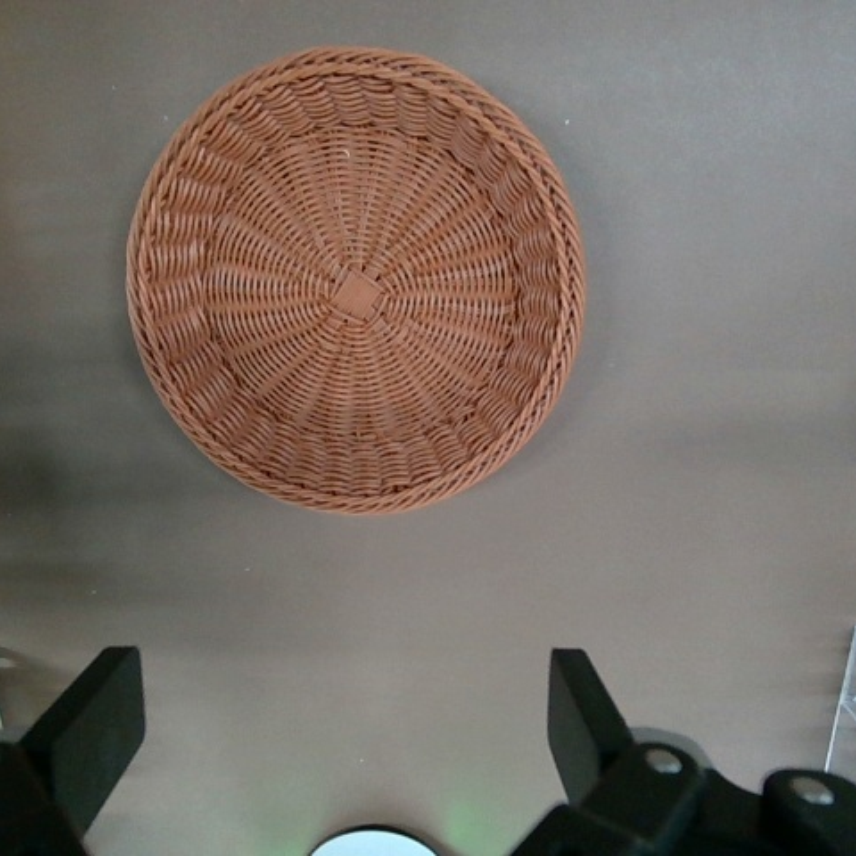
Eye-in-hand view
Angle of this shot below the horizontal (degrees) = 72 deg
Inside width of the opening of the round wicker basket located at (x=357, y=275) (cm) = 27cm
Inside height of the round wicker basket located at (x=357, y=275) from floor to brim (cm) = 4cm
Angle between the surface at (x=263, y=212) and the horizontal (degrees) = 6 deg
